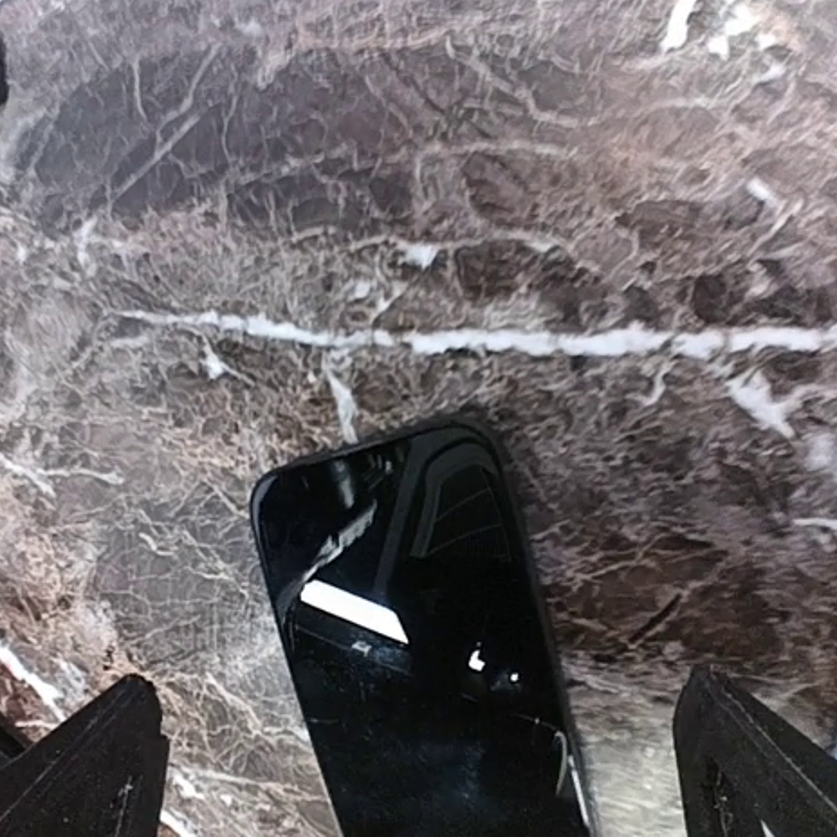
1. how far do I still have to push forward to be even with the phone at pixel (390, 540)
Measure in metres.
0.059 metres from the fingertips.
